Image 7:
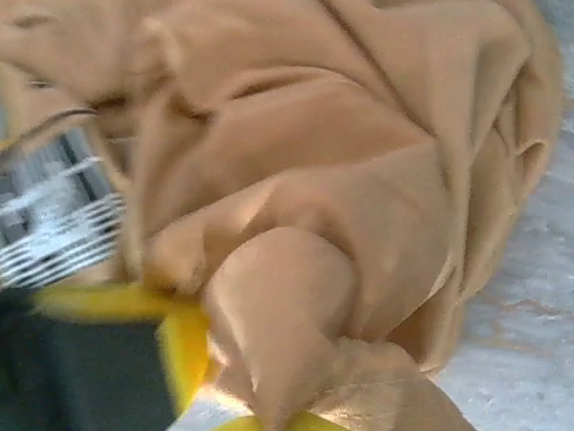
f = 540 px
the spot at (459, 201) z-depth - 18 cm
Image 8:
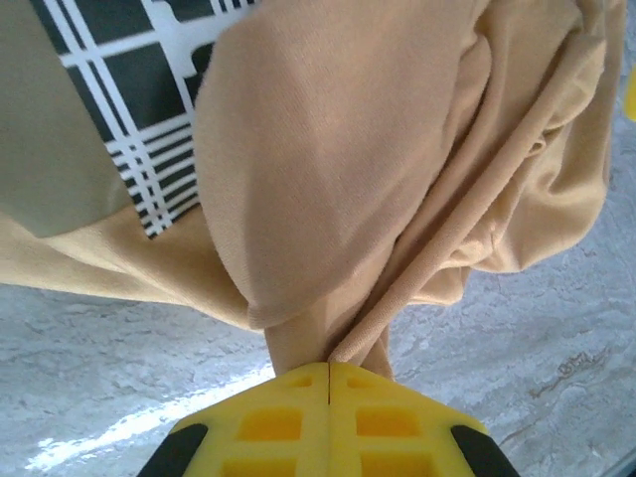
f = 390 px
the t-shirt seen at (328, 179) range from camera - 8 cm
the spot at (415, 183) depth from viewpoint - 10 cm
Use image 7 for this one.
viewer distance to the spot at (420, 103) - 18 cm
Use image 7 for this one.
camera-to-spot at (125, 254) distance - 22 cm
